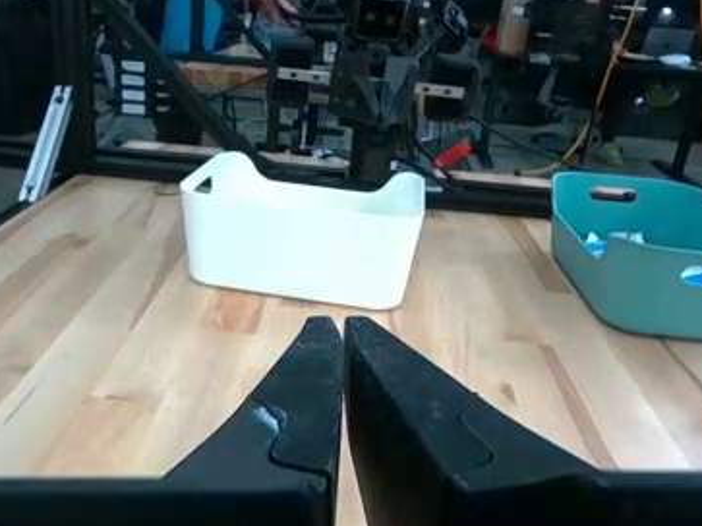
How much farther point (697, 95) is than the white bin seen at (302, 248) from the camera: 324.6 centimeters.
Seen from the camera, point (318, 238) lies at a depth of 47.9 centimeters.
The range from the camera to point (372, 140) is 72.2 centimeters.
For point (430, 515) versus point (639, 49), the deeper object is point (639, 49).
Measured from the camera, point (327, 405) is 7.4 centimeters away.
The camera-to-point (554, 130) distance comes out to 376.7 centimeters.
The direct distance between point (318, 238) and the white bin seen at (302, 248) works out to 1.5 centimeters.
